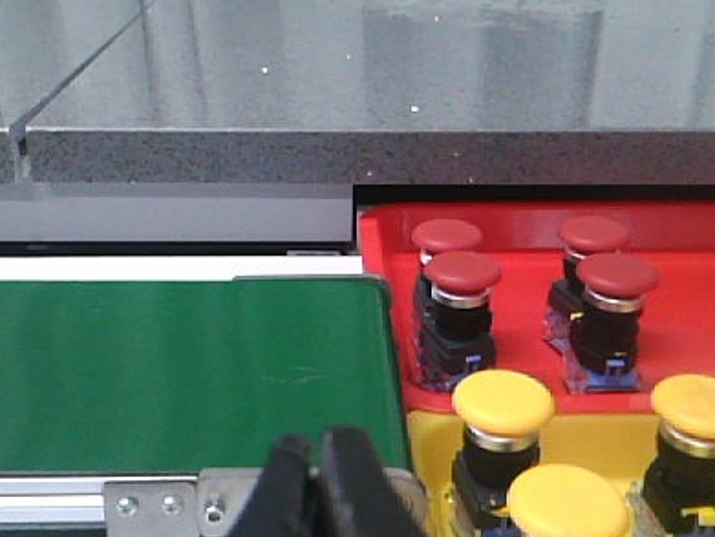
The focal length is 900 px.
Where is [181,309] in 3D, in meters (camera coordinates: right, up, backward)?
(-0.083, -0.019, -0.422)

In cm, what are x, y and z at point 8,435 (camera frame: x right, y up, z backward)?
(-13.0, -6.2, -33.2)

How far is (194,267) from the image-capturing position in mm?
617

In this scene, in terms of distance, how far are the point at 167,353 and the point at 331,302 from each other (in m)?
0.086

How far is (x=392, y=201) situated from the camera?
2.079 ft

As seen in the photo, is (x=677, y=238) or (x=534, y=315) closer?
(x=534, y=315)

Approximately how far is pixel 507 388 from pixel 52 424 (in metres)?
0.176

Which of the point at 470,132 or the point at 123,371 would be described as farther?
the point at 470,132

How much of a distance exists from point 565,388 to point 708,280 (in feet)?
0.572

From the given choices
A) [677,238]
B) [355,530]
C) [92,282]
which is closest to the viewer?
[355,530]

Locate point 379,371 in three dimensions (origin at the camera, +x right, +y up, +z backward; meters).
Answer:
(0.009, -0.043, -0.380)

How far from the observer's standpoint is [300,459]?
0.336 feet

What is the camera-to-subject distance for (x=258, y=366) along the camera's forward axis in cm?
38.1

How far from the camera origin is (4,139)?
0.580 metres

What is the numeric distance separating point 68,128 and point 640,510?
0.414m

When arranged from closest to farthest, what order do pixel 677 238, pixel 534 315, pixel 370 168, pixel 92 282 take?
pixel 92 282 → pixel 534 315 → pixel 370 168 → pixel 677 238

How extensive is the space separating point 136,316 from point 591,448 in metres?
0.220

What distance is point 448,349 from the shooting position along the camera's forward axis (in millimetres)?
453

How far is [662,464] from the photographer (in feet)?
1.207

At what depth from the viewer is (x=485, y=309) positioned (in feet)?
1.481

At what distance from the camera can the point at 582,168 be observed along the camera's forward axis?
611mm

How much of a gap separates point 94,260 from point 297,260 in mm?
143

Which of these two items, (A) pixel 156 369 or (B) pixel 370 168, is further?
(B) pixel 370 168
